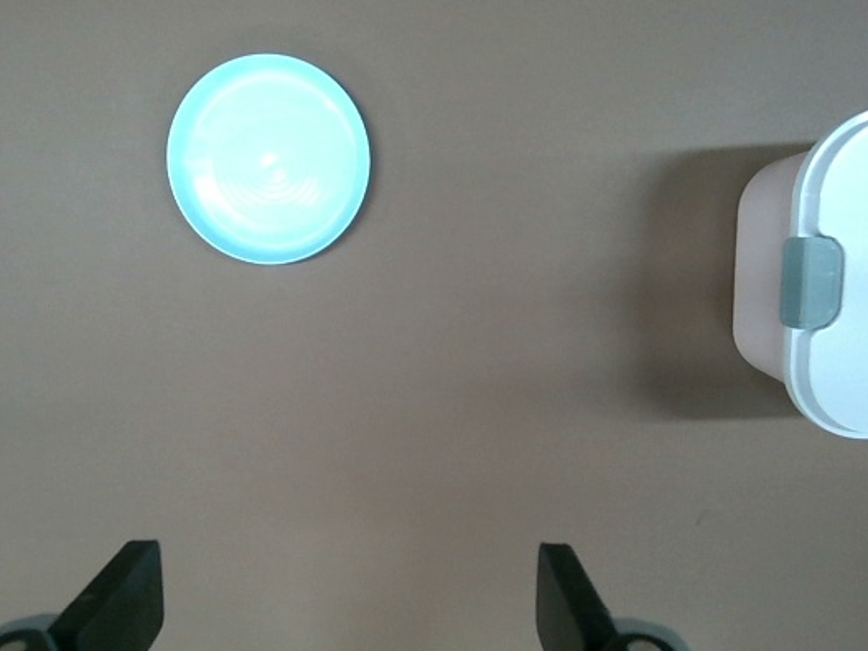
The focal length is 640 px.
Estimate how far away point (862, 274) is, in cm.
44.4
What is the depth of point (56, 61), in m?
0.58
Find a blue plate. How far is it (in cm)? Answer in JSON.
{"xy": [269, 140], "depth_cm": 58.5}
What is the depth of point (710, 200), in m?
0.59
